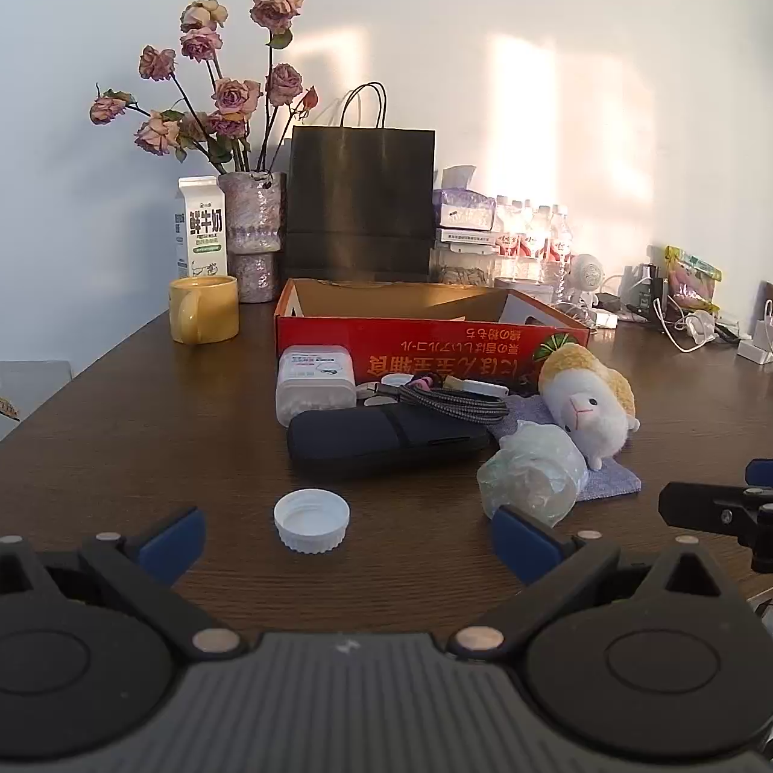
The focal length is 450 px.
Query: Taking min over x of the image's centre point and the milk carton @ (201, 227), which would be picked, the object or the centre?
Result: the object
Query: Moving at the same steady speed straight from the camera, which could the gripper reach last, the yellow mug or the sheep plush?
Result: the yellow mug
